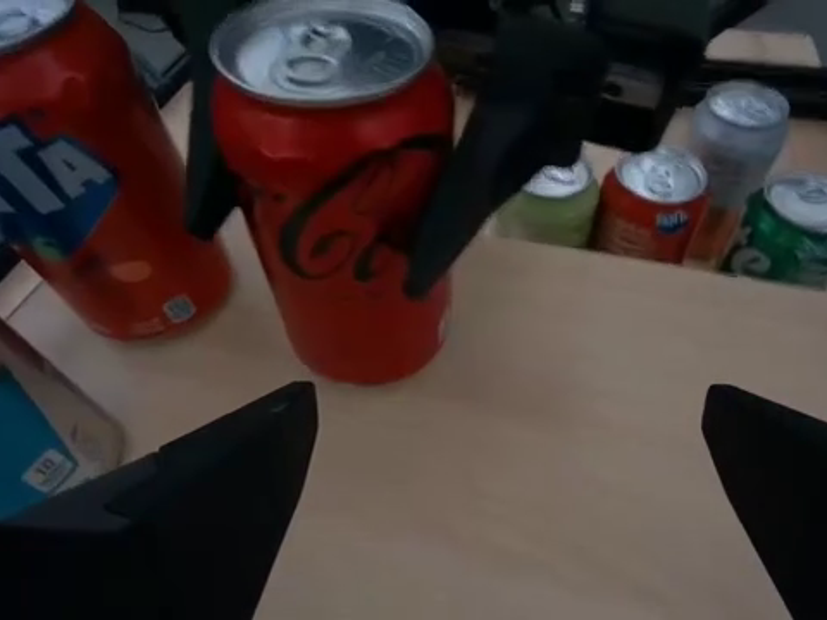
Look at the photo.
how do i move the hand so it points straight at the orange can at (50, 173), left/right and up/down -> 13.4 cm to the left, 3.9 cm up
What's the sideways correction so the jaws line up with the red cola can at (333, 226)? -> 4.5 cm to the left
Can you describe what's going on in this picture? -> A black gripper is holding a red Coca-Cola can over a pale, wood-coloured surface, with a large Fanta can beside it on the left. More drinks in green, red and silver stand in a group at the back right. The scene is rather dim, and dark jaws stick in from the lower corners.
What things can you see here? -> I can see a Coca-Cola can, two Fanta cans, a light green can, a dark green can, a clear and silvery container, a partly visible blue and pale container, and black gripper parts over a pale wooden surface.
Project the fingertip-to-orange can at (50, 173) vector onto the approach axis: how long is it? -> 7.3 cm
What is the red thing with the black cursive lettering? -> It's a red Coca-Cola can with its name written in black script.
